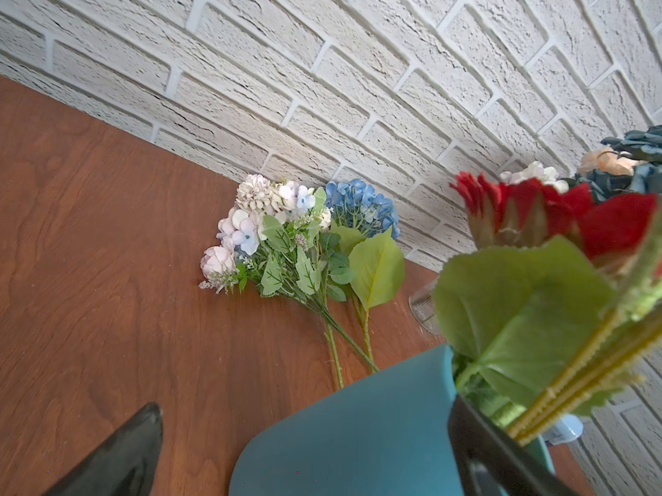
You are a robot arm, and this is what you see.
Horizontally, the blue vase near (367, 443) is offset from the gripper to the right.
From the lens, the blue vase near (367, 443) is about 0.15 m away.
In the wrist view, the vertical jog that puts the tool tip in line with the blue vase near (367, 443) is 0.07 m down.
